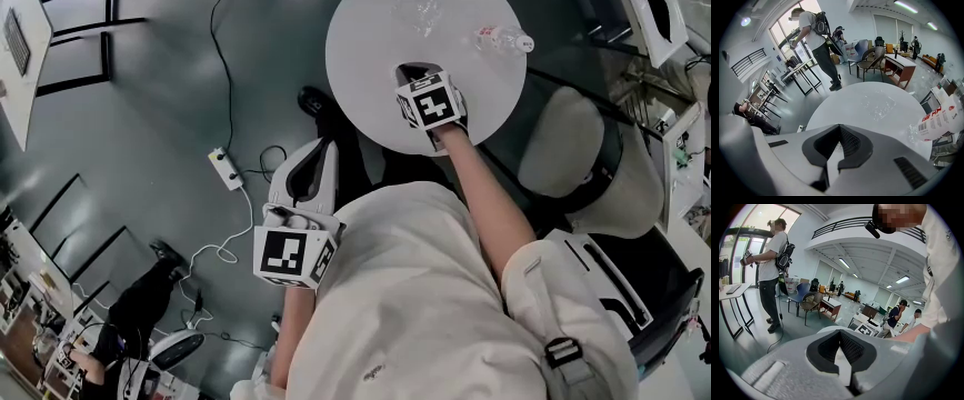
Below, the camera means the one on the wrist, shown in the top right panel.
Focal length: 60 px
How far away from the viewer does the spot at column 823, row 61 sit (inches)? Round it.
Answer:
Estimated at 35 in.
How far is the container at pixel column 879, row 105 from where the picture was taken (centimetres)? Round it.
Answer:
Around 19 cm.
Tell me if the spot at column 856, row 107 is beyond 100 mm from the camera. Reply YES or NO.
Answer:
YES
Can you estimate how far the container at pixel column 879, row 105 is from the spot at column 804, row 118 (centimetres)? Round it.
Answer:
Around 134 cm, point to point.
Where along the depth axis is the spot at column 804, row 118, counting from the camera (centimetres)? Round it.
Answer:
Its depth is about 107 cm.
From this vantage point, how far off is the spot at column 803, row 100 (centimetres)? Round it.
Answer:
It's roughly 144 cm from the lens.
